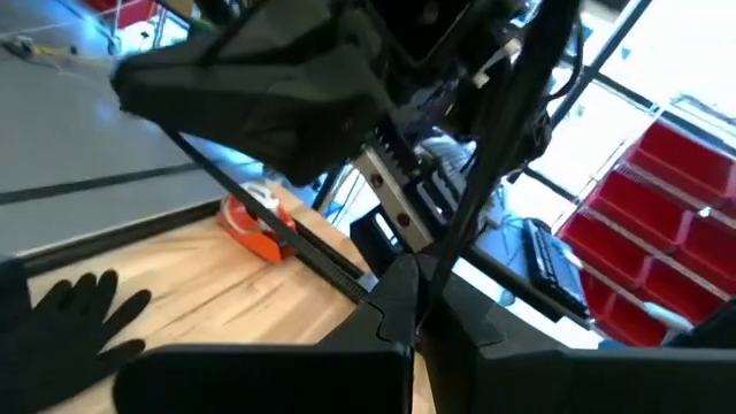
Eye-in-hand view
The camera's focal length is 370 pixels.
From this vantage point, how far off is the spot at pixel (600, 228)? (Unit: m)
Answer: Around 3.03 meters
Checking: how far is the spot at pixel (606, 176) from my camera right now? (Unit: m)
Answer: Around 3.02 meters
The spot at pixel (73, 85) is how far from the camera? (Unit: m)
Answer: Around 2.68 meters
Say the depth of the spot at pixel (706, 133). (Unit: m)
Answer: Around 2.67 meters
distance from the spot at pixel (73, 85) to the spot at pixel (412, 231)? (Unit: m)
Answer: Around 3.45 meters
Is the spot at pixel (610, 182) more in the foreground than the spot at pixel (125, 306)? (yes/no)
Answer: No
Guess how far the spot at pixel (412, 231) is from the lens. (Unit: m)
Answer: Around 0.17 meters
